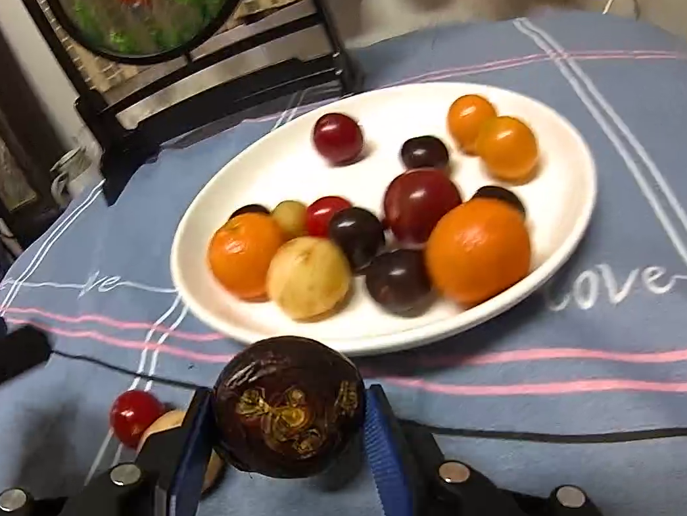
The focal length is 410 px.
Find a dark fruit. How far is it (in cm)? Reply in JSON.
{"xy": [288, 407], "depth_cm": 10.6}
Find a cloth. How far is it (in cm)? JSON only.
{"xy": [626, 180], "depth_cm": 16.5}
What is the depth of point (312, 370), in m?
0.11
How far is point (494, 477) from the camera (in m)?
0.12
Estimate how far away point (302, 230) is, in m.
0.22
